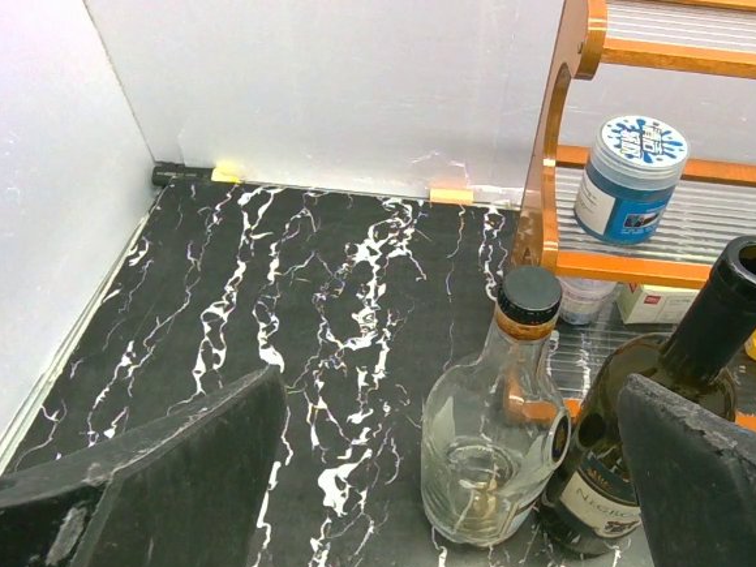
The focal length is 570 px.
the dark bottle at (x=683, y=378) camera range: 267 millimetres
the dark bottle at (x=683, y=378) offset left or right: 110 millimetres right
